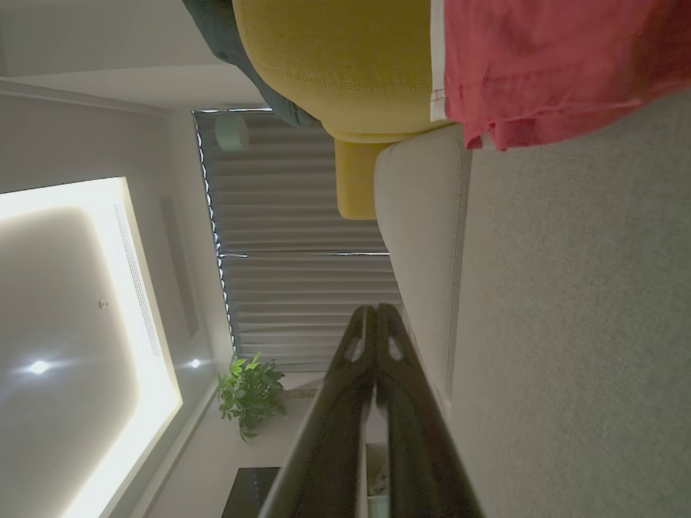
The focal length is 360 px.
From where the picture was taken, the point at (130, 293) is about 2998 mm away.
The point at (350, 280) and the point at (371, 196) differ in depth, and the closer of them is the point at (371, 196).
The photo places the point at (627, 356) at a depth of 144 mm.
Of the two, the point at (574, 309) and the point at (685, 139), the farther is the point at (574, 309).
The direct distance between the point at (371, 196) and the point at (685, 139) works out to 2820 mm.
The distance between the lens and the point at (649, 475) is 130 mm.
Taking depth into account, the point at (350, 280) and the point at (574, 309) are 3969 mm apart.
